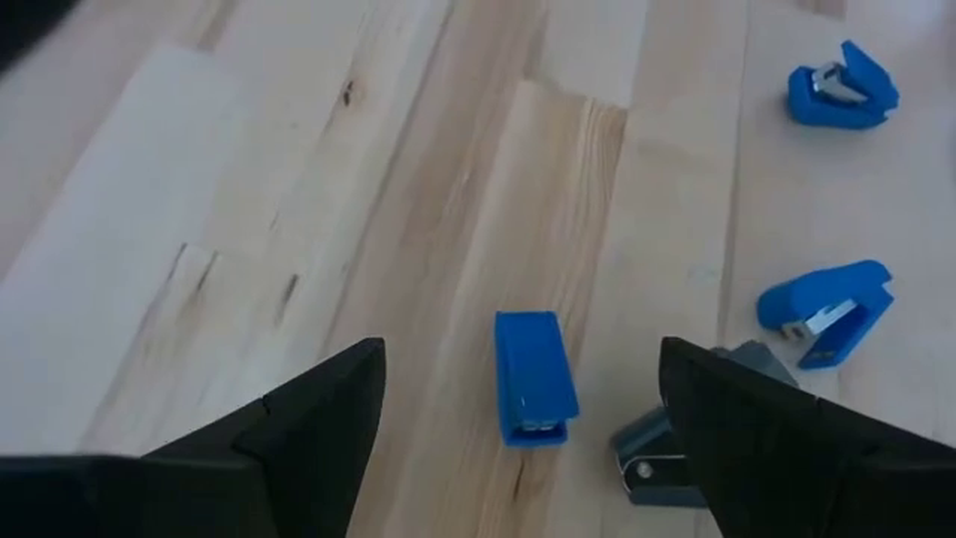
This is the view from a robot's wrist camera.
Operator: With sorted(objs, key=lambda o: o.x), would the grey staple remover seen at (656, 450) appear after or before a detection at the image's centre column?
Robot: after
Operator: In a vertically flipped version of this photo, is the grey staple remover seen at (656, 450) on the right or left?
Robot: right
